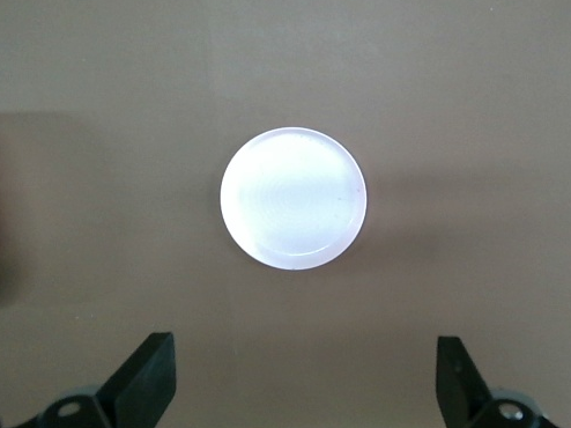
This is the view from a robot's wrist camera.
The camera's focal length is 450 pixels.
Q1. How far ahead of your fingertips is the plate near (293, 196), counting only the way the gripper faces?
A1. I'd say 42.2 cm.

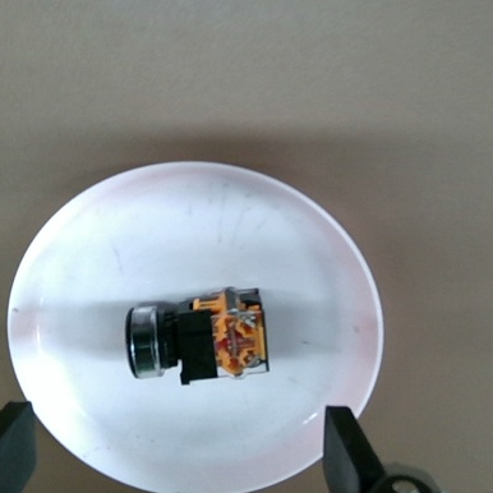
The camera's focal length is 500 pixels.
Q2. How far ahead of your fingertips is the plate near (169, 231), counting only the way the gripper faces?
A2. I'd say 8.8 cm.

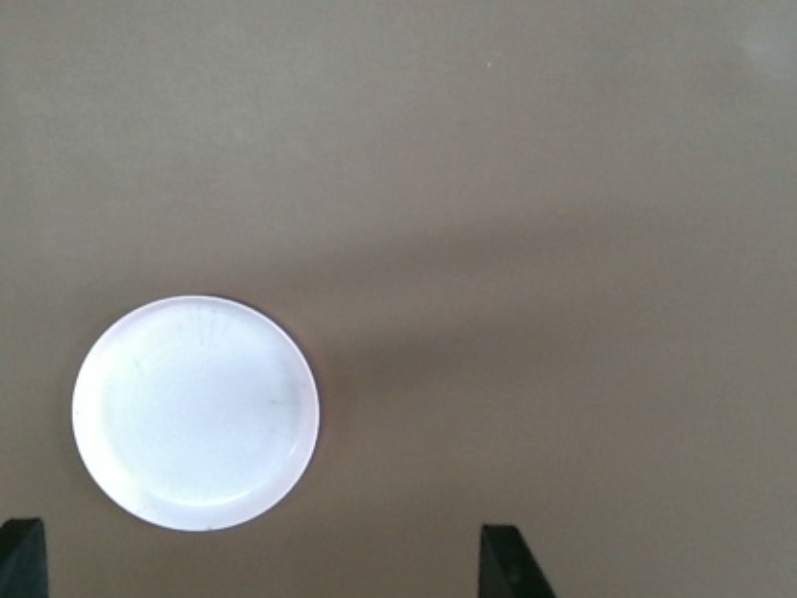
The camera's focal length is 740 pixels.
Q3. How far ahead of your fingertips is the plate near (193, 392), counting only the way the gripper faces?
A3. I'd say 40.1 cm.

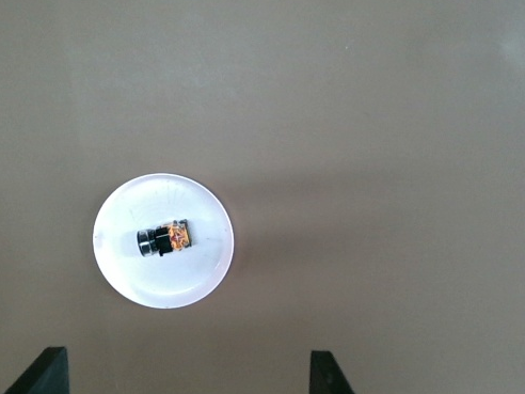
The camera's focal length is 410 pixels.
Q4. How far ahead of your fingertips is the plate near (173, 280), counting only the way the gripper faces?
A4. I'd say 40.1 cm.

